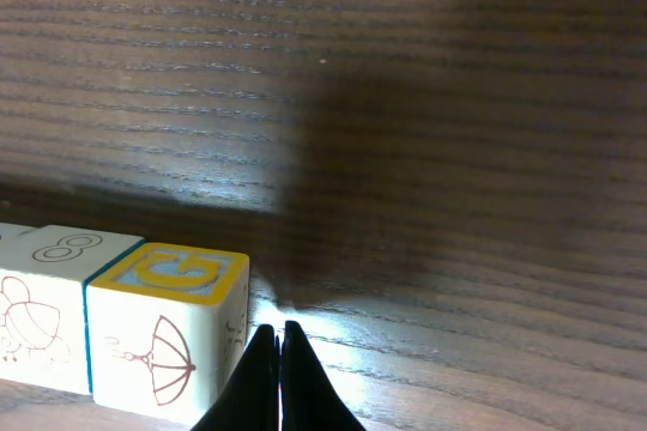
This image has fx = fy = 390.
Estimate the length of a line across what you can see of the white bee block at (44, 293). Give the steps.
True size ≈ 3.9 cm
Edge pixels: (26, 382), (58, 227)
Apparent size = √((58 - 26)² + (382 - 227)²) = 158 px
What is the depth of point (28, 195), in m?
0.112
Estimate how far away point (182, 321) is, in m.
0.079
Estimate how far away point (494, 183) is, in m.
0.091
